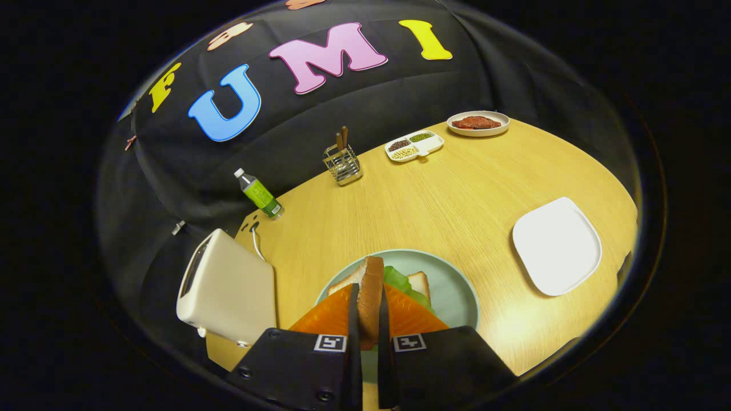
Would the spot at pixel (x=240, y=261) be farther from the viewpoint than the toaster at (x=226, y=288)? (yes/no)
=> Yes.
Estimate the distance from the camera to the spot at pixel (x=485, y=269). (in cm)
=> 19.2cm.
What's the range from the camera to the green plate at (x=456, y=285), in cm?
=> 18.6cm.
